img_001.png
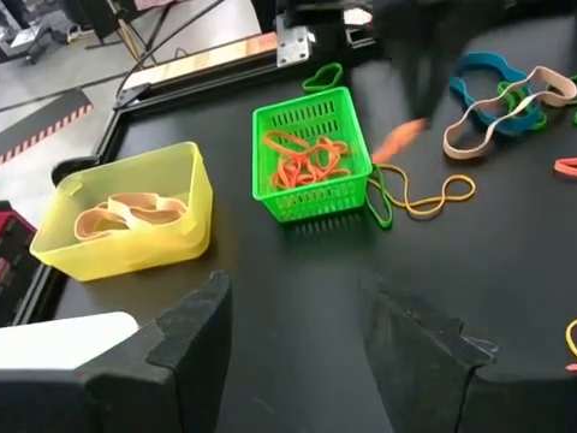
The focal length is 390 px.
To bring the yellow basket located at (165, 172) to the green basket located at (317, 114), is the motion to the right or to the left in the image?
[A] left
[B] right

B

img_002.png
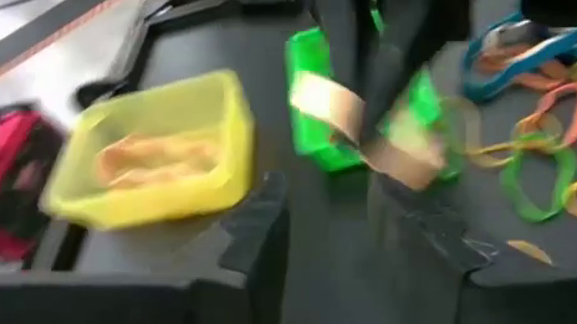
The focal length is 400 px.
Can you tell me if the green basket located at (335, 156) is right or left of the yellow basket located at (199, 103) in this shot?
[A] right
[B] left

A

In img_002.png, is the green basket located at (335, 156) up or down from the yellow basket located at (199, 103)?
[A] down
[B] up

A

